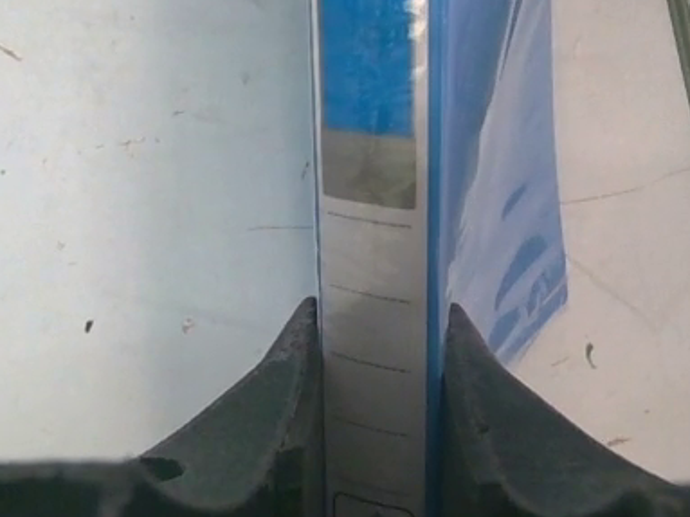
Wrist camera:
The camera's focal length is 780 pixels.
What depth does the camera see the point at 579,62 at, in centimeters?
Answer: 32.0
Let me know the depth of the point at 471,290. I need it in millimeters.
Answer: 290
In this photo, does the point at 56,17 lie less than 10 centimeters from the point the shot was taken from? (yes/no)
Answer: no
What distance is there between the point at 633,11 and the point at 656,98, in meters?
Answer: 0.041
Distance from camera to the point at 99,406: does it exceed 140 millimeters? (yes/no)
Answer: yes
